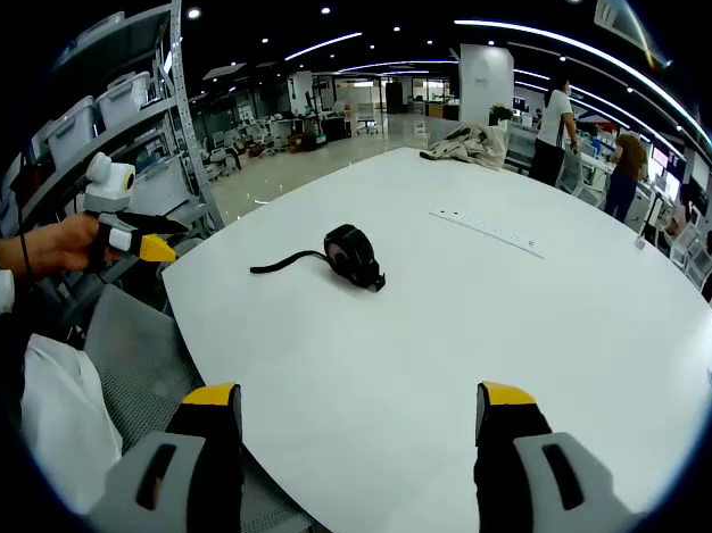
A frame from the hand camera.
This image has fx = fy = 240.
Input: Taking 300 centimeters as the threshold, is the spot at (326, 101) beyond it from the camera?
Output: Yes
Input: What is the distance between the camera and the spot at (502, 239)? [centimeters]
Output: 46.1 centimeters
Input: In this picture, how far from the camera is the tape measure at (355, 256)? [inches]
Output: 14.0 inches
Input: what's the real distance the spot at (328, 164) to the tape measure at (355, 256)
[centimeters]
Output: 353.9 centimeters
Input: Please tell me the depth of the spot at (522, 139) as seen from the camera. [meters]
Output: 2.115 meters
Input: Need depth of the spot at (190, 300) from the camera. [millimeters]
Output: 404 millimeters
